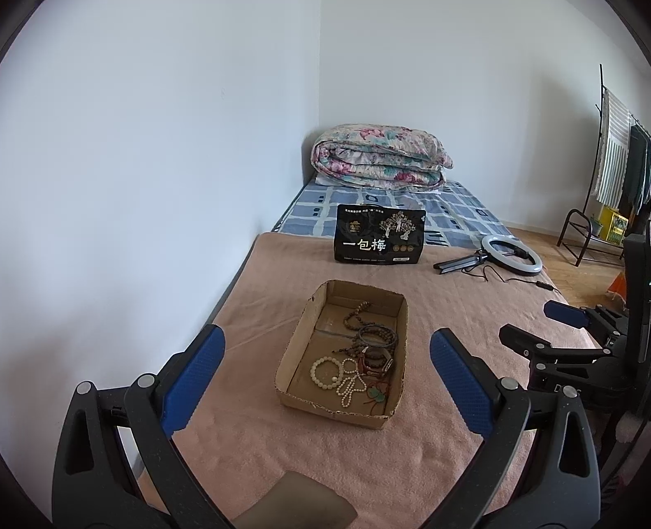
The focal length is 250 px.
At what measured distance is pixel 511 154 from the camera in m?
1.394

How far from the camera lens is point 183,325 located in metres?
0.406

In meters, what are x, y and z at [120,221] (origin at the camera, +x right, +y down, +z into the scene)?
(-0.267, -0.053, 0.247)

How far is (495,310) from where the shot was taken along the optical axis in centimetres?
50.9

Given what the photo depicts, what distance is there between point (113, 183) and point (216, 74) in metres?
0.324

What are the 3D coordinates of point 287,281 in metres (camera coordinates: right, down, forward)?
(-0.090, 0.041, 0.595)

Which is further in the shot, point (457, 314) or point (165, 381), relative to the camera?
point (457, 314)

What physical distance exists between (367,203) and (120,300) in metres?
0.988

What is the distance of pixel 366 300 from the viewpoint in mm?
503

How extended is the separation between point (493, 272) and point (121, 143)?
0.889 m

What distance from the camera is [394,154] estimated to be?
1.156 metres

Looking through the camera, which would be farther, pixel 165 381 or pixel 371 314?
pixel 371 314

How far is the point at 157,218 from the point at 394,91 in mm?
1629

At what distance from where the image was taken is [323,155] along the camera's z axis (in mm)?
1181

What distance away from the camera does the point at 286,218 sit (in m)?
0.944

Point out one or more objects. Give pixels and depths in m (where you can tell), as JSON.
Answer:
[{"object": "tangled bracelets", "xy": [371, 354]}, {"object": "wall", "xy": [139, 182], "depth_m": 0.269}, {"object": "cardboard box", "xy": [297, 347], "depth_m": 0.402}, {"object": "black bag", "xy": [381, 240], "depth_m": 0.639}]

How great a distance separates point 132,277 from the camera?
280mm

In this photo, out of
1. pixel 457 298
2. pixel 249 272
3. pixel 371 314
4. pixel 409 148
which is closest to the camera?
pixel 371 314
